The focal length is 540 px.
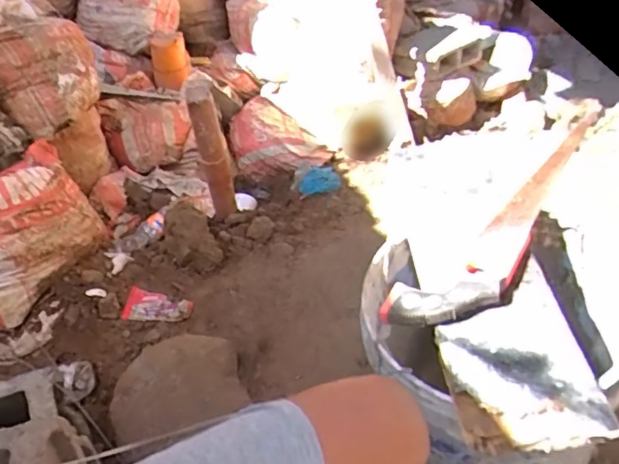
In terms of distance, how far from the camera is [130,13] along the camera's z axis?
75.36 inches

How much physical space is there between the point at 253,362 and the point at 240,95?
1.280 metres

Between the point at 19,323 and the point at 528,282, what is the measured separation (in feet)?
3.025

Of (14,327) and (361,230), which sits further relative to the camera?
(361,230)

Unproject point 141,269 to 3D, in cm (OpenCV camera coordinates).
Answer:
(-36.7, 8.3, 117.3)

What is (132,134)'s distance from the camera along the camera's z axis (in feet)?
5.110

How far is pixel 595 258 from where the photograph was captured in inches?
27.47

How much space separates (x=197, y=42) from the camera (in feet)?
7.461

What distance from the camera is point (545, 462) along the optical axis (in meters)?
0.597

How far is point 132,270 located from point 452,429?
82.0 centimetres

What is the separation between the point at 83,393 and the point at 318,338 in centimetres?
44.9

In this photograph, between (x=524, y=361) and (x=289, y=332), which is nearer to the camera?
(x=524, y=361)

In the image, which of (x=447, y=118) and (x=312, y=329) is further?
(x=447, y=118)

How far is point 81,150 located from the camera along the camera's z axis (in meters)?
1.385

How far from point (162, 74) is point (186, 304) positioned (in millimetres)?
1099

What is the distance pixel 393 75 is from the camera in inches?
69.80

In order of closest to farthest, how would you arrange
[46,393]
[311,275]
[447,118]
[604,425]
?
[604,425] < [46,393] < [311,275] < [447,118]

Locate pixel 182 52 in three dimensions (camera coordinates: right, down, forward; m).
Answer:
(-0.444, -0.629, 1.885)

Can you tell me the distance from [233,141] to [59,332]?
98.9cm

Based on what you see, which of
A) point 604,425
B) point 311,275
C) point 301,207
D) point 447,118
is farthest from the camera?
point 447,118

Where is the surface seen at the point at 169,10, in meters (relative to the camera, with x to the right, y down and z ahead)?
(-0.535, -0.843, 2.047)

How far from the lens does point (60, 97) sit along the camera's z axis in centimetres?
130.6

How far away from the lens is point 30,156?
115.0 cm
